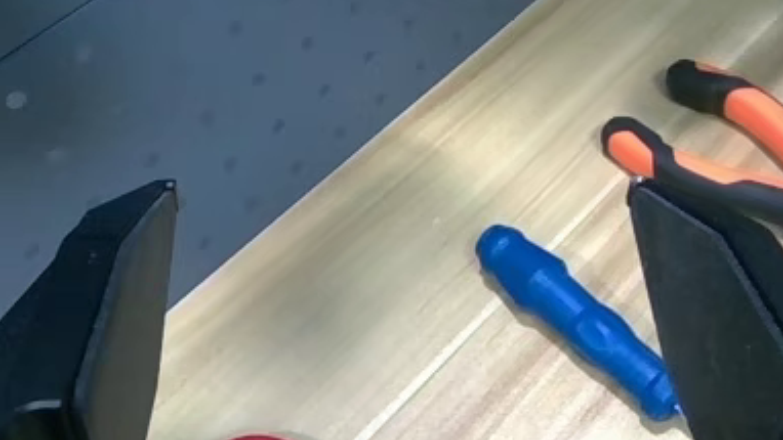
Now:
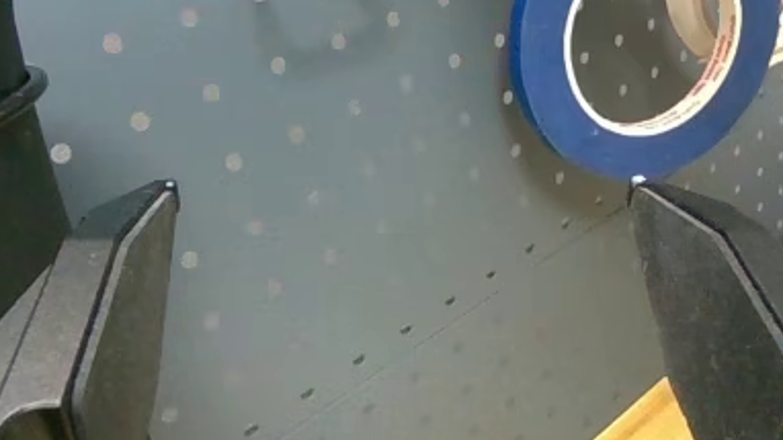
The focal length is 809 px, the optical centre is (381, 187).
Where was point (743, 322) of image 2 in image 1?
on the gripper
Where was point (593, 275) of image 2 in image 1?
out of view
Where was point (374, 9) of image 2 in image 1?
out of view
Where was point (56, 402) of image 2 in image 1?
on the gripper
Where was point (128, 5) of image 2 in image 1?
out of view
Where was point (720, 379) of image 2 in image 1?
on the gripper
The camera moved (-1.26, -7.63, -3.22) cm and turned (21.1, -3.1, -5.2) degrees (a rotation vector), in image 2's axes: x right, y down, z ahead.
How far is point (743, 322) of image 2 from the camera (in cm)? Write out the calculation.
Same point in image 1: it moves with the camera, so can't triangulate
Depth ≈ 9.6 cm
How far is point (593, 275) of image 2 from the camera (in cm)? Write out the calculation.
Same point in image 1: out of view, so can't triangulate
Depth ≈ 41.2 cm
